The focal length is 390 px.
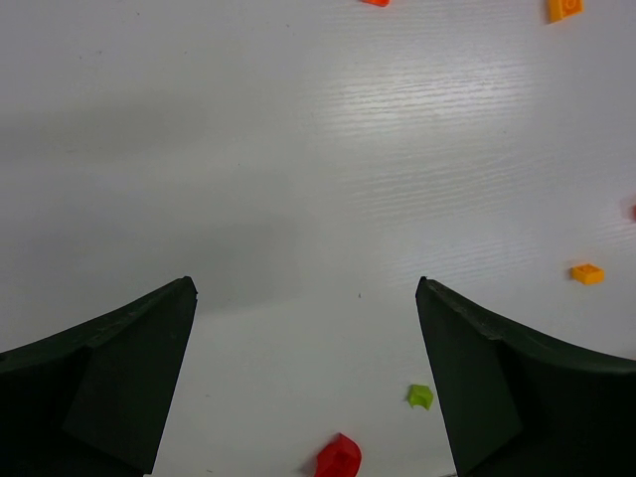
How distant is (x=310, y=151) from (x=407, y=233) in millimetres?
95

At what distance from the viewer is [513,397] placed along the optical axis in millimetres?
76

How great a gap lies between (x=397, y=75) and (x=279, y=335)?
0.208 meters

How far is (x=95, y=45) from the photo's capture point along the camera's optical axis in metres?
0.232

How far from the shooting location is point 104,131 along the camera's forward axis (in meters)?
0.246

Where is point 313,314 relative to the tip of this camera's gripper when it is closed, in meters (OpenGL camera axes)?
(0.000, -0.040, -0.154)

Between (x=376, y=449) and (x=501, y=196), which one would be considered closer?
(x=501, y=196)

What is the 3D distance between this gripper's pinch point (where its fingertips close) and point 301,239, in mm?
136

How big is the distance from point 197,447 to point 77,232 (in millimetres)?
200

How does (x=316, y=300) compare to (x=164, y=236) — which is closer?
(x=164, y=236)

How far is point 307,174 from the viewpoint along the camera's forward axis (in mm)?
271

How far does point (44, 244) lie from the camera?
0.854 ft

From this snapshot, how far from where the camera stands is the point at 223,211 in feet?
0.887

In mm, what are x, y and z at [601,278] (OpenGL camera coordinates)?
(228, -32, -314)

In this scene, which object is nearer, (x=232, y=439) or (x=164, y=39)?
(x=164, y=39)

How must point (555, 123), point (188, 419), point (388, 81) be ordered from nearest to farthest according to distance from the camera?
1. point (388, 81)
2. point (555, 123)
3. point (188, 419)

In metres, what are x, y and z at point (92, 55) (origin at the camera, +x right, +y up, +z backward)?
(-0.138, 0.111, -0.233)

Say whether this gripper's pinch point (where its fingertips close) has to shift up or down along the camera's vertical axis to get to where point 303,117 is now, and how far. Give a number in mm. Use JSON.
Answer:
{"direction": "up", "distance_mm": 99}

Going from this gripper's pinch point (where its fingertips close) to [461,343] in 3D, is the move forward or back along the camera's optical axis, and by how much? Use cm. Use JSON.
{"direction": "back", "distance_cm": 4.6}

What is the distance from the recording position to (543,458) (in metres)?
0.070

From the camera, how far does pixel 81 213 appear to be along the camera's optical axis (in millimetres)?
258

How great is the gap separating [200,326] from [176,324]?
171 millimetres

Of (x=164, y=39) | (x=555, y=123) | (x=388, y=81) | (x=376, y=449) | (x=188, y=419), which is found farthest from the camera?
(x=376, y=449)

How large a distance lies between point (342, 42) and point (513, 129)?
0.139m

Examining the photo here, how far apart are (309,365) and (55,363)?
0.850ft

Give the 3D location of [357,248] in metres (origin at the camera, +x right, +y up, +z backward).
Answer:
(0.027, -0.008, -0.292)

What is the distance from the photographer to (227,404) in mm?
316
